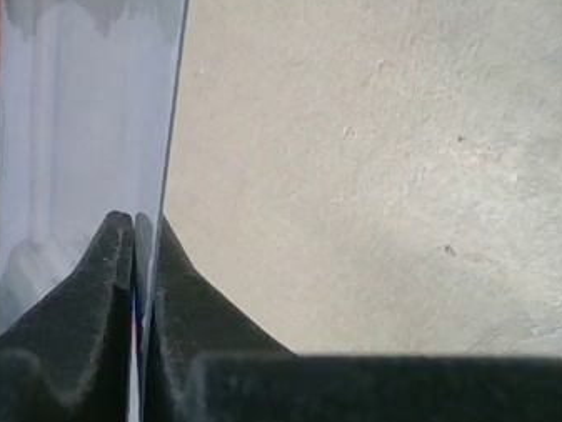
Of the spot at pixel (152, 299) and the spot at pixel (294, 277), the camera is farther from the spot at pixel (294, 277).
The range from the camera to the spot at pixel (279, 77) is 23 cm.
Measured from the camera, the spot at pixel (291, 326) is 26 cm away.
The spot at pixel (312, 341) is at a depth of 25 cm.
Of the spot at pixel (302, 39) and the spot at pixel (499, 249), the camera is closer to the spot at pixel (499, 249).
